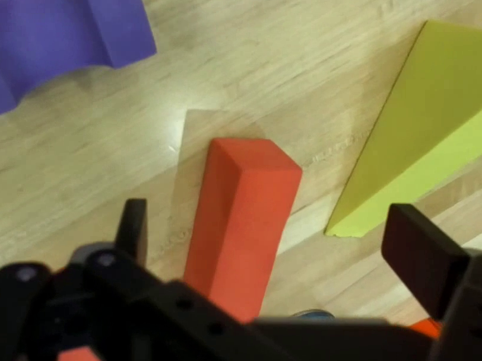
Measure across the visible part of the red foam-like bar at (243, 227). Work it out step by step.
Real size: about 5.0 cm
Endpoints: (195, 216), (281, 236)
Size in pixels = sqrt((281 - 195)^2 + (236 - 216)^2) = 88 px
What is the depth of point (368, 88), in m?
0.258
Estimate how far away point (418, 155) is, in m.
0.243
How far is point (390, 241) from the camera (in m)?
0.156
